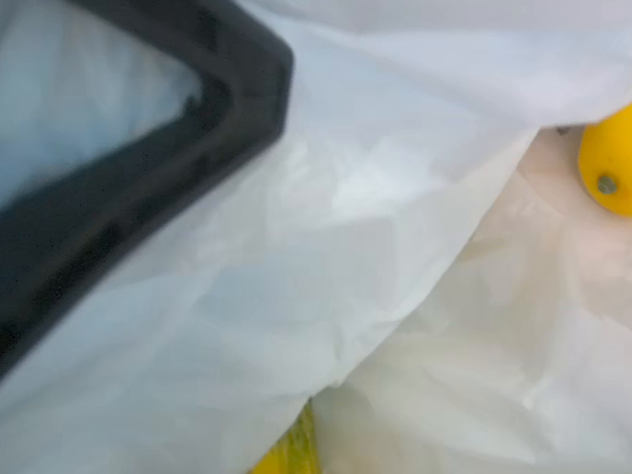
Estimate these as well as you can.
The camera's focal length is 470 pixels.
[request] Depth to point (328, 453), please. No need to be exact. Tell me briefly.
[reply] The camera is 15 centimeters from point (328, 453).
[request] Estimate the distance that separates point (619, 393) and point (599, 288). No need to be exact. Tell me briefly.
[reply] Best guess: 4 centimeters.
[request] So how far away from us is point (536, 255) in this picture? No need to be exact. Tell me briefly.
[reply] The depth is 16 centimeters.
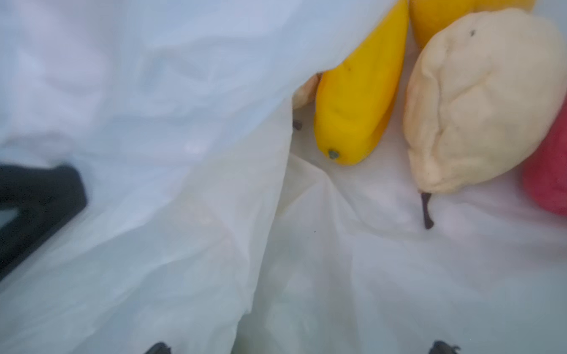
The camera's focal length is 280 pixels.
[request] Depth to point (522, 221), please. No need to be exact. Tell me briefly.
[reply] The camera is 15 centimeters from point (522, 221).
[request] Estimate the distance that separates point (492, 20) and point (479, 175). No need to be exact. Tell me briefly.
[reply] Best guess: 7 centimeters.
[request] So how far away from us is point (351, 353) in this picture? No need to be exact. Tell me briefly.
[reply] The depth is 14 centimeters.
